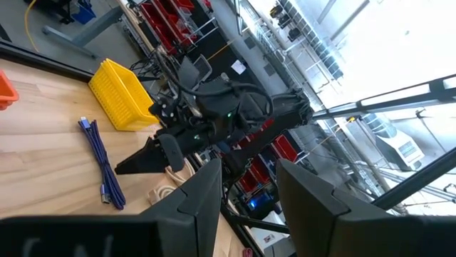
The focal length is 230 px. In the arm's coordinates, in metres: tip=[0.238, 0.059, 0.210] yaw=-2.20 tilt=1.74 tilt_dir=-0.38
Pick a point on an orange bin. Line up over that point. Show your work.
Orange bin: at (8, 93)
Where the gripper would land: below the image
Offset right in the image ≈ -0.162 m
Offset up in the image ≈ 0.106 m
Image right, in the arm's axes = (cos(yaw), sin(yaw)) = (cos(-2.20), sin(-2.20)) = (-0.589, -0.808)
Image up, in the arm's axes = (-sin(yaw), cos(yaw)) = (0.808, -0.589)
Move = offset right × image right + offset up × image up = -0.162 × (-0.589, -0.808) + 0.106 × (0.808, -0.589) = (0.181, 0.068) m
New position = tip + move = (0.238, 0.059) + (0.181, 0.068) = (0.419, 0.127) m
Distance to move = √(0.181² + 0.068²) = 0.193 m
Already lined up (within 0.02 m)? 0.193 ≥ 0.02, so no
